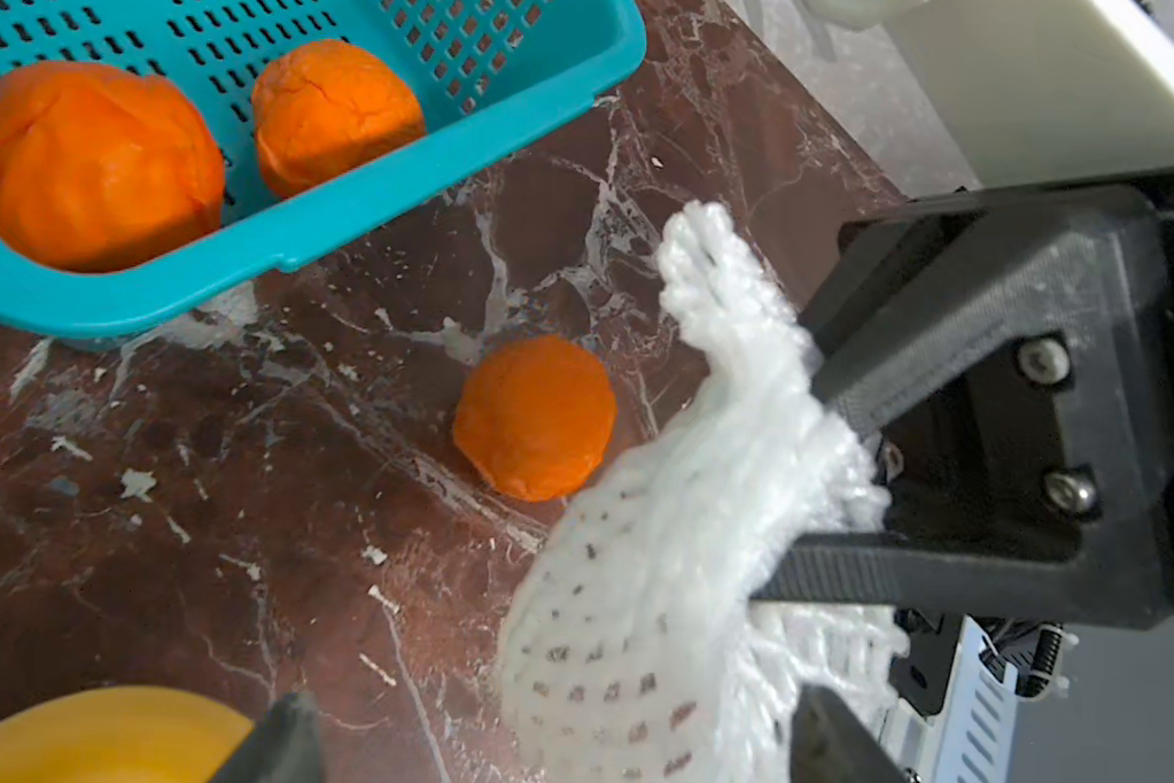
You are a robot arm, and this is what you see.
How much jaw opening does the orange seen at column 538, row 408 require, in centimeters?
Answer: approx. 5.7 cm
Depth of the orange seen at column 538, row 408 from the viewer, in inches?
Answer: approx. 10.8 in
